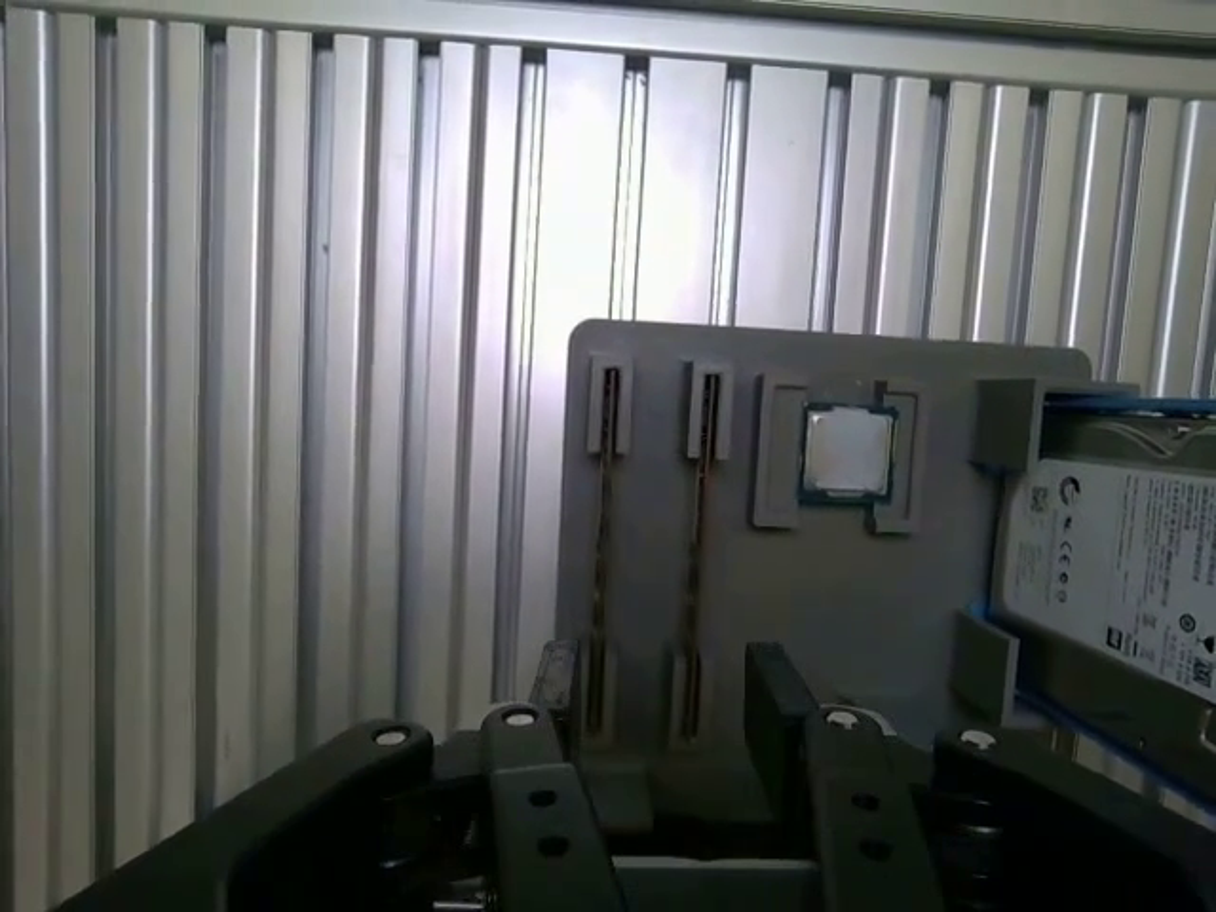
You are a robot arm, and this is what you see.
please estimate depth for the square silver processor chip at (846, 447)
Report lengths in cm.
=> 27.9 cm
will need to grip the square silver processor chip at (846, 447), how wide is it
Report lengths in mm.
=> 33 mm
